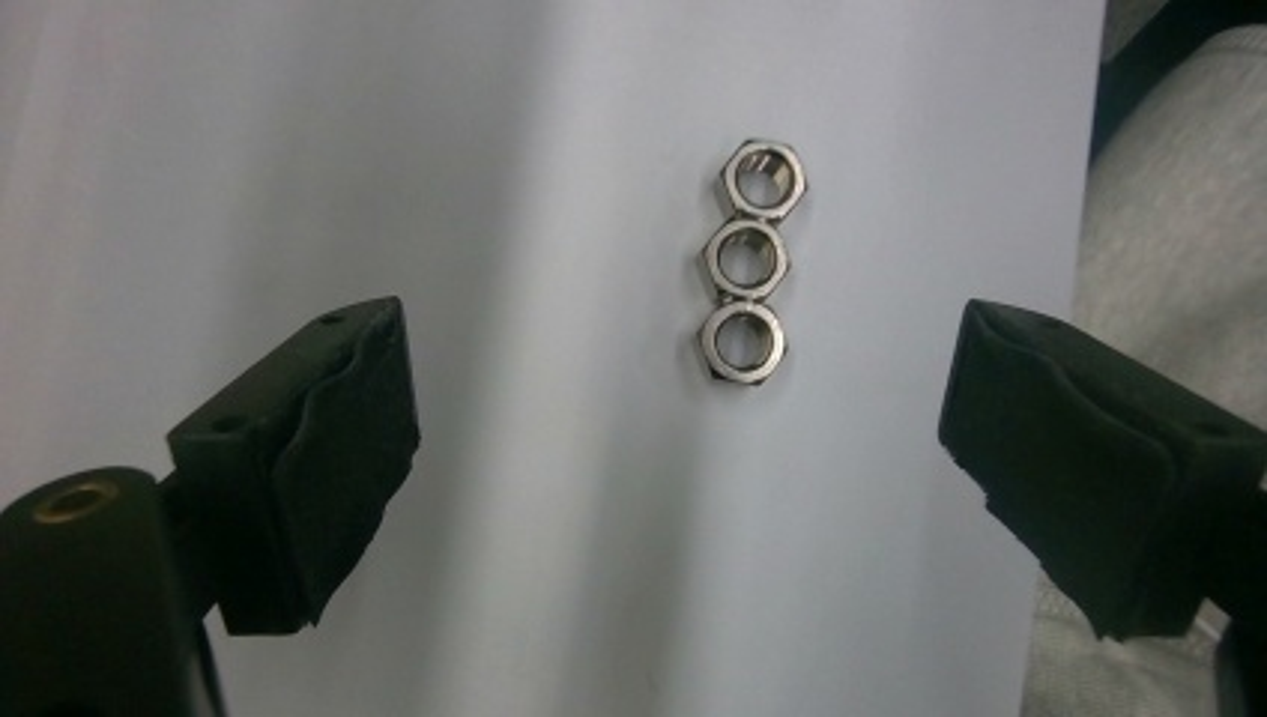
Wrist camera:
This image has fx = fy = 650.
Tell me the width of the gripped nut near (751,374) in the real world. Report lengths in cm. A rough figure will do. 2 cm
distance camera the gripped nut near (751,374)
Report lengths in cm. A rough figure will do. 17 cm
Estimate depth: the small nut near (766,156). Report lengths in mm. 173 mm
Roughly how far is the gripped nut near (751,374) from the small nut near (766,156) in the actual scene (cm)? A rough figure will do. 6 cm
